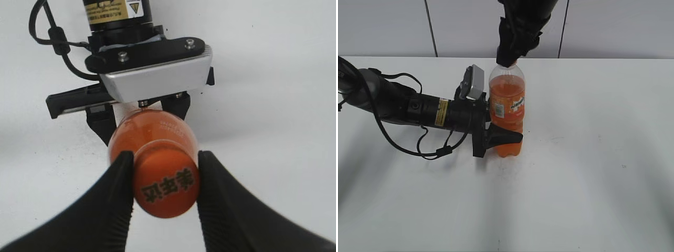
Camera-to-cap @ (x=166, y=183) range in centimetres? about 10.1cm
